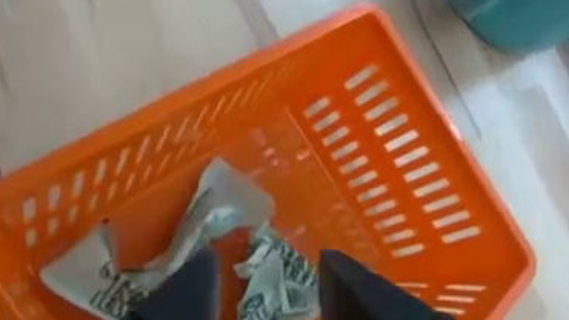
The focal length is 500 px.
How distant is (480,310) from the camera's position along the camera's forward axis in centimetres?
17.1

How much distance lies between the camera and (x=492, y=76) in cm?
30.4

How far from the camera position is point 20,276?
12.3 centimetres

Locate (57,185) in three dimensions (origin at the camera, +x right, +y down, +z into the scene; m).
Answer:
(-0.056, 0.006, 0.120)

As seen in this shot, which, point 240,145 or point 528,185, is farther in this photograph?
point 528,185

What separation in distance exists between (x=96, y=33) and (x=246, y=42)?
6.5 centimetres

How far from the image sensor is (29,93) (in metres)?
0.168

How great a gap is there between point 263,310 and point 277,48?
89mm

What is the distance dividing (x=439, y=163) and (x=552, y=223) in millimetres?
143

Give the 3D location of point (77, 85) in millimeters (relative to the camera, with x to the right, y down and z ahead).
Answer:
(-75, -27, 178)

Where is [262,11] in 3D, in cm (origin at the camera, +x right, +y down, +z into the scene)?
(-1.1, -6.7, 23.2)

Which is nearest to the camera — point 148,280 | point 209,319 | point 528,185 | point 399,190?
point 209,319

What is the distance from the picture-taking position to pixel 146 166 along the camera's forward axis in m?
0.153

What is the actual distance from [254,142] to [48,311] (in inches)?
3.91

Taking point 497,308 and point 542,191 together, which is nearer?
point 497,308

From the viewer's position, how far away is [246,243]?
0.182 m

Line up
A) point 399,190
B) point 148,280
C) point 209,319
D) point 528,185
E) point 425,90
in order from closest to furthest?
1. point 209,319
2. point 148,280
3. point 425,90
4. point 399,190
5. point 528,185

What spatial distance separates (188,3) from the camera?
21.3 centimetres

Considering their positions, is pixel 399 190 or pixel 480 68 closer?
pixel 399 190

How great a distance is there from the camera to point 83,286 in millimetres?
147

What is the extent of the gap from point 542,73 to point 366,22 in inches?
7.80

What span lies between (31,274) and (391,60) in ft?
0.457

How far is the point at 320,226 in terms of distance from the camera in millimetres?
208
